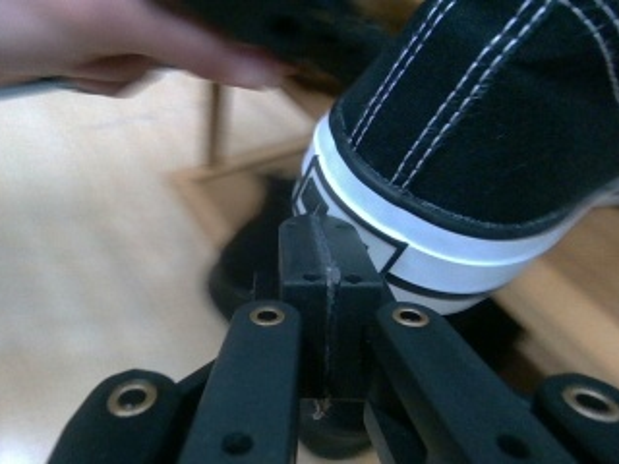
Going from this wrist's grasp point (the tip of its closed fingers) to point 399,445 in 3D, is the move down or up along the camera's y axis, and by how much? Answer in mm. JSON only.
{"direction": "down", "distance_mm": 29}

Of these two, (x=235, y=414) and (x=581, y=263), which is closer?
(x=235, y=414)

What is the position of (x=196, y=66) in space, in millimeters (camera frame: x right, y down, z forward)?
(-37, -54, 133)

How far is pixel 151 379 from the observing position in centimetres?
5.9

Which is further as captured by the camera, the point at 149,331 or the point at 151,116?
the point at 151,116

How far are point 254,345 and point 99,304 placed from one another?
0.912 ft

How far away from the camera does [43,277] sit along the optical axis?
0.301 m

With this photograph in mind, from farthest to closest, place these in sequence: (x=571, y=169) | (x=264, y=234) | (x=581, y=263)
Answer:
(x=264, y=234)
(x=581, y=263)
(x=571, y=169)

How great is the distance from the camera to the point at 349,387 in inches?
3.33

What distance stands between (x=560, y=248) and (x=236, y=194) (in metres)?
0.286

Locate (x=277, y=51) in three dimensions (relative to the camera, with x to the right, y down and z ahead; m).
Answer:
(-0.010, -0.053, 0.122)

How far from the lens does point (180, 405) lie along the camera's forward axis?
0.057m

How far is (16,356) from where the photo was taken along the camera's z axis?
0.261 meters

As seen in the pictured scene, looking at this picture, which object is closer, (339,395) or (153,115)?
(339,395)

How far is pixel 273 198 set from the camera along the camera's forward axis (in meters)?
0.232

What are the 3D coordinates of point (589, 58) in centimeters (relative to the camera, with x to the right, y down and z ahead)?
(6.7, -4.2, 10.6)

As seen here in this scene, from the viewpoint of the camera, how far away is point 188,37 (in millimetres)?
126

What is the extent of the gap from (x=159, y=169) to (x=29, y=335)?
0.192 meters

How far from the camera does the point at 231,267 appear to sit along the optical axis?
273mm

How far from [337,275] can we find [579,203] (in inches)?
3.60

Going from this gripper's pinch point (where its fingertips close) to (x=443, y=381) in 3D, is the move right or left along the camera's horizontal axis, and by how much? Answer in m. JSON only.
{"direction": "right", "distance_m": 0.020}

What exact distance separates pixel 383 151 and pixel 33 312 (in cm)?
27.9

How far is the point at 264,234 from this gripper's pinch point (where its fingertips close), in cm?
13.9

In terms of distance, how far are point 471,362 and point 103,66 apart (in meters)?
0.150

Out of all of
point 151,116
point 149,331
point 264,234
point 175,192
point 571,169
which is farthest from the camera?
point 151,116

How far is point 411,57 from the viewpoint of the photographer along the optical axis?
0.120 m

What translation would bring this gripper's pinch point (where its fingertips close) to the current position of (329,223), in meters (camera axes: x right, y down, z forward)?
(0.007, -0.009, 0.008)
